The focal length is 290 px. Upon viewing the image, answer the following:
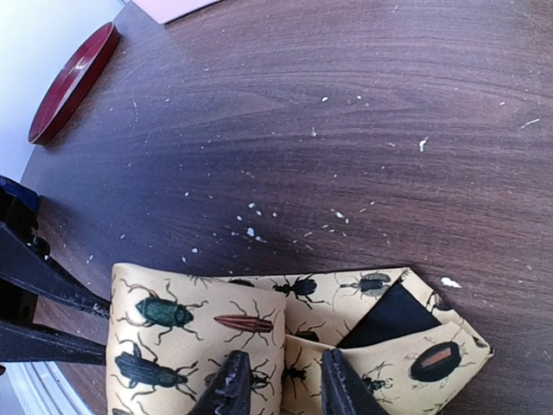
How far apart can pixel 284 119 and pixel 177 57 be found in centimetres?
18.8

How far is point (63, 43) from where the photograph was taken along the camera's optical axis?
20.28 inches

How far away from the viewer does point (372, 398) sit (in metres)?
0.06

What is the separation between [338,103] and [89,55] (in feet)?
2.11

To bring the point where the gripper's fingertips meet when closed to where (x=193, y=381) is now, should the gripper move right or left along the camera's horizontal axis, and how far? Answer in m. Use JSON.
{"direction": "left", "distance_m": 0.029}

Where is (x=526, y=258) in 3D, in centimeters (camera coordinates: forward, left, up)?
(9.5, -10.7, -2.3)

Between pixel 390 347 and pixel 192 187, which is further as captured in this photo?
pixel 192 187

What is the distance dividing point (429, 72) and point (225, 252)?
159mm

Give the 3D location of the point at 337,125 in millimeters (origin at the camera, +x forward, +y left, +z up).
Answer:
(160, -32, 45)

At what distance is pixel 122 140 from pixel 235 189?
171 millimetres

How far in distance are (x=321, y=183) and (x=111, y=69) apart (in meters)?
0.42

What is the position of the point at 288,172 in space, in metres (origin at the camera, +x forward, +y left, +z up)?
(0.163, -0.004, 0.019)

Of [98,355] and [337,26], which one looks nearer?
[98,355]

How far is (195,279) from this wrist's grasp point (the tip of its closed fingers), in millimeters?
42

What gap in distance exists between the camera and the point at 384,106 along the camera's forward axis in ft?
0.50

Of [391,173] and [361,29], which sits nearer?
[391,173]

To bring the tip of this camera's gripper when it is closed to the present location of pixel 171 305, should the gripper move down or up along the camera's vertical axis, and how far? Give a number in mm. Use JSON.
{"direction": "up", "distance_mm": 23}

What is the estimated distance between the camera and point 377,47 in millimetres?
169

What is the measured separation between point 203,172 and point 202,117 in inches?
2.06

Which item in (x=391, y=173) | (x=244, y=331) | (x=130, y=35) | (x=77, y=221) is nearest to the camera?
(x=244, y=331)

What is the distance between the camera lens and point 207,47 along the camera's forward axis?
0.26 m

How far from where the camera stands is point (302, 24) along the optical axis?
20.9 centimetres

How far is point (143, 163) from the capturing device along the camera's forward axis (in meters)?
0.23

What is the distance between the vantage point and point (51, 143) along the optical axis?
1.336 feet

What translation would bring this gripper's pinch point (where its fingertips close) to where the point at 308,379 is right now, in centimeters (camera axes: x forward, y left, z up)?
(1.1, -1.0, -1.4)

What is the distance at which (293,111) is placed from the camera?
0.584ft

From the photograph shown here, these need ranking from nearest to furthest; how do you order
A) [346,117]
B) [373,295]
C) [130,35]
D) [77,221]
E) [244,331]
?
[244,331], [373,295], [346,117], [77,221], [130,35]
